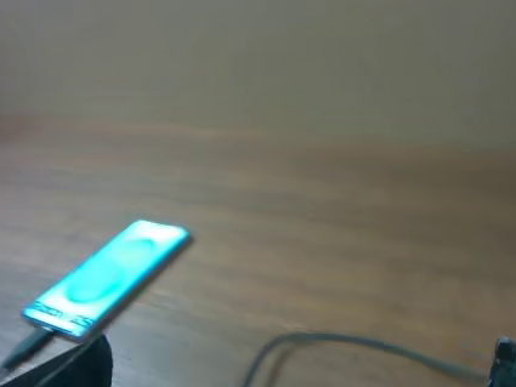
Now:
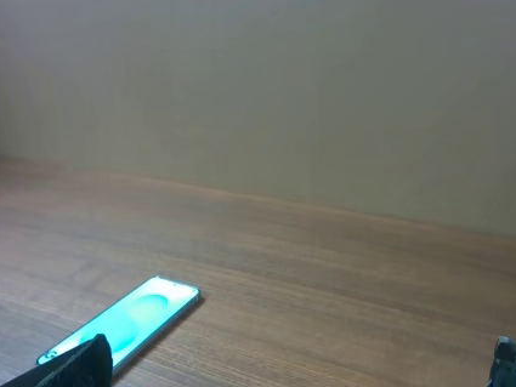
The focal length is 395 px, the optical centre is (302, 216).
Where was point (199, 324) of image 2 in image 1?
[189, 265]
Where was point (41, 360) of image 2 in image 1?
[27, 312]
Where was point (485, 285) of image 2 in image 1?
[488, 205]
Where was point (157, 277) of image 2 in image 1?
[140, 221]
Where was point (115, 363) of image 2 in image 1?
[103, 308]
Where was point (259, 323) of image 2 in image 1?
[251, 259]
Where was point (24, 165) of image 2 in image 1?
[0, 121]
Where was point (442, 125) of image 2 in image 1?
[439, 36]
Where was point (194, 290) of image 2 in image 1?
[183, 231]
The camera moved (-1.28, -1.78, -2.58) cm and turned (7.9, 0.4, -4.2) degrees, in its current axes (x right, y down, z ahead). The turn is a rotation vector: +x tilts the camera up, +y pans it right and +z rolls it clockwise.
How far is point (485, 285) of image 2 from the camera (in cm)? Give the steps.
Same point in image 1: (488, 205)
Lens distortion: small
Without the rotation = (488, 205) rotated by (-7.9, -0.4, 4.2) degrees = (484, 273)
Disparity in y = 273 - 285 = -12 px
Pixels from centre = 273 - 216 = 57 px
Depth = (focal length × move down - pixels from centre × move ahead) / disparity = (395 × (-1.78) - 57 × (-2.58)) / (-12) = (-703.1 - (-147.06)) / (-12) = -556.04 / (-12) = 46.3 cm
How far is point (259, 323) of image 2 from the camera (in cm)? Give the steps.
Same point in image 1: (251, 259)
Lens distortion: small
Without the rotation = (251, 259) rotated by (-7.9, -0.4, 4.2) degrees = (242, 311)
Disparity in x = 242 - 259 = -17 px
Pixels from centre = 242 - 302 = -60 px
Depth = (focal length × move right - pixels from centre × move ahead) / disparity = (395 × (-1.28) - (-60) × (-2.58)) / (-17) = (-505.6 - 154.8) / (-17) = -660.4 / (-17) = 38.8 cm
